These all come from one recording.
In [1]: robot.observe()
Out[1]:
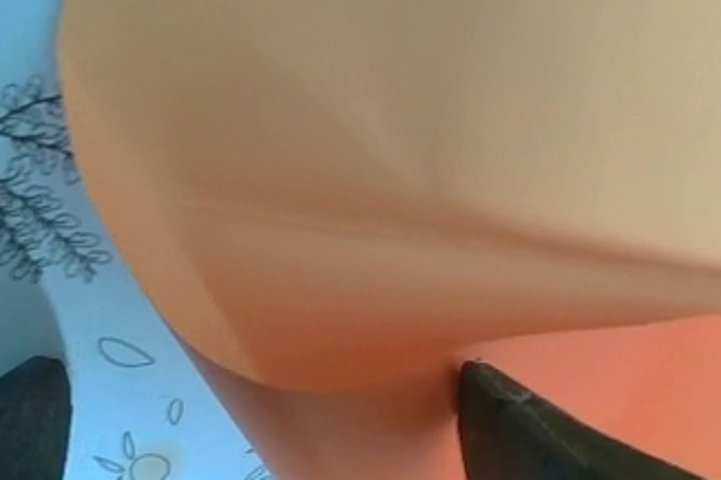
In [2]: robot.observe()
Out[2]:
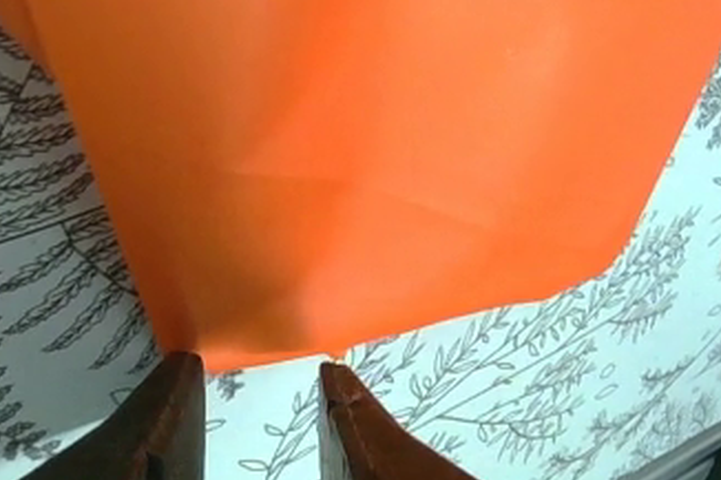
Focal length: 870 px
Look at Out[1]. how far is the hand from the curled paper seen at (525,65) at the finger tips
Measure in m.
About 0.072 m from the curled paper seen at (525,65).
